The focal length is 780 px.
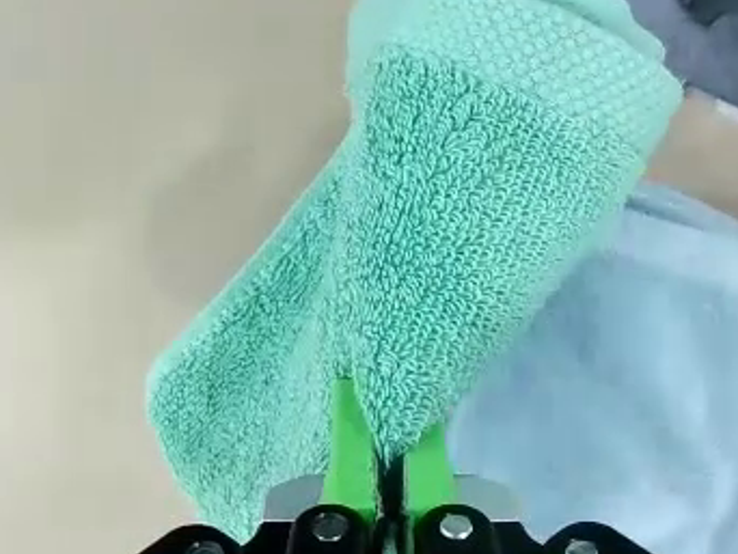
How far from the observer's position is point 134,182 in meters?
0.339

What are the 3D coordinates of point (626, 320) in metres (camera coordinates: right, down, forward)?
(0.100, 0.017, 0.293)

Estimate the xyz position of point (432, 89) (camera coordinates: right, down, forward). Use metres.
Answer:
(0.012, -0.035, 0.143)

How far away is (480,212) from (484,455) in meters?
0.181

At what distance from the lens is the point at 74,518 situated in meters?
0.349

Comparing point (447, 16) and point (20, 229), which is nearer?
point (447, 16)

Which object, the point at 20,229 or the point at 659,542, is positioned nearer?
the point at 659,542

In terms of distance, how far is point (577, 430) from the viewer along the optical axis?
0.297m

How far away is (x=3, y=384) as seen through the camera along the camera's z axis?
350 millimetres

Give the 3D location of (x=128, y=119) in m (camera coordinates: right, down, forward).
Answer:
(-0.109, -0.071, 0.339)

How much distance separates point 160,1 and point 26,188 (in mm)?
108

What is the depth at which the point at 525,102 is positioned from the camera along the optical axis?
0.466 ft

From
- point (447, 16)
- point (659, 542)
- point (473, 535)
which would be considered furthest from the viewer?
point (659, 542)

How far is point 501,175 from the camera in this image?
0.472 feet

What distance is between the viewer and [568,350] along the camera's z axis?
0.980 feet

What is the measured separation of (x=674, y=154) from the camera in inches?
12.30

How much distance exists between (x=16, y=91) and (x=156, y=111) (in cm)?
7.7

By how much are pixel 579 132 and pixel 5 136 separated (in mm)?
298

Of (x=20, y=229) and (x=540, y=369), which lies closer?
(x=540, y=369)

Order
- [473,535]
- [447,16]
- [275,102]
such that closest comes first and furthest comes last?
1. [473,535]
2. [447,16]
3. [275,102]

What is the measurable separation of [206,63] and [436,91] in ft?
0.714

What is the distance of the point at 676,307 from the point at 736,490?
3.14 inches

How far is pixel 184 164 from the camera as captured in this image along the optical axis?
1.104ft
